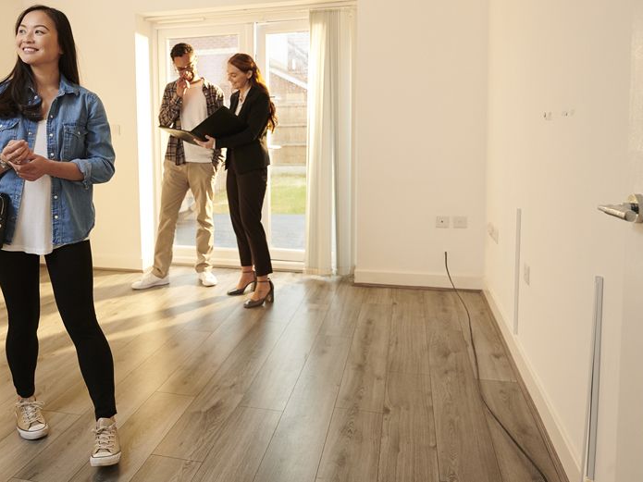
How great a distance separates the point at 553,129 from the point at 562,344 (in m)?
0.76

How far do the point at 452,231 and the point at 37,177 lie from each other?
10.2ft

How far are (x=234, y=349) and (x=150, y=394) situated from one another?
0.61 metres

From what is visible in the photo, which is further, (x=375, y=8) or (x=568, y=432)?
(x=375, y=8)

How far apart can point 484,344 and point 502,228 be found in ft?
2.23

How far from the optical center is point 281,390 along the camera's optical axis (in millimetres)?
2520

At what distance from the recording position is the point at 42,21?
5.84ft

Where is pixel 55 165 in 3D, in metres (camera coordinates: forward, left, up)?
(1.75, 0.76, 0.21)

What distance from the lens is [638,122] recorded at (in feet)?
3.60

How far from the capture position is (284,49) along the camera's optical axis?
15.8 feet

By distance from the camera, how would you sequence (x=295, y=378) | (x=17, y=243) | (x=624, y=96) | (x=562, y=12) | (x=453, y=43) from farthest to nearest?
(x=453, y=43)
(x=295, y=378)
(x=562, y=12)
(x=17, y=243)
(x=624, y=96)

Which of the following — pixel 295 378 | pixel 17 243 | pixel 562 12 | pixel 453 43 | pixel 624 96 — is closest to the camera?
pixel 624 96

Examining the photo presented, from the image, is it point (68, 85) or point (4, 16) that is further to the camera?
point (4, 16)

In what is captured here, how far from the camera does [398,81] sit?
14.1ft

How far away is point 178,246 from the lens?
204 inches

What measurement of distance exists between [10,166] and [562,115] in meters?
1.74

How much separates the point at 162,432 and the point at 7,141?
1076 mm

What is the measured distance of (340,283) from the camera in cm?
450

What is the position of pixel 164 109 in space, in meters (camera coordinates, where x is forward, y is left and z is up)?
(4.09, 1.04, 0.87)

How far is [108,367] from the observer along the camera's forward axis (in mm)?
1941

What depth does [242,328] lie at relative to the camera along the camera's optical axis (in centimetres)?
336

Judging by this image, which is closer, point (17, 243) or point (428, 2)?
point (17, 243)

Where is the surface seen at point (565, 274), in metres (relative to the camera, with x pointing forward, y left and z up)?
(2.08, -0.80, -0.11)
